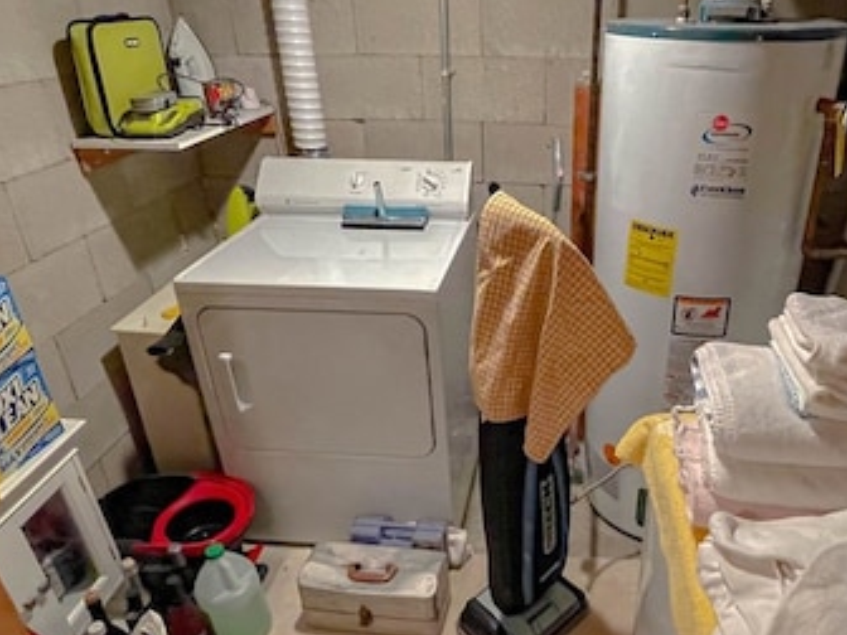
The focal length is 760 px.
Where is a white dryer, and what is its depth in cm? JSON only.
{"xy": [341, 348], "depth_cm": 197.1}
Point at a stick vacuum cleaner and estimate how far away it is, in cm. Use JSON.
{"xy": [523, 555], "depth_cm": 185.9}
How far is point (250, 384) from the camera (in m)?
2.053
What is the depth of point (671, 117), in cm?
186.3
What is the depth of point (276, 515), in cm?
225.6
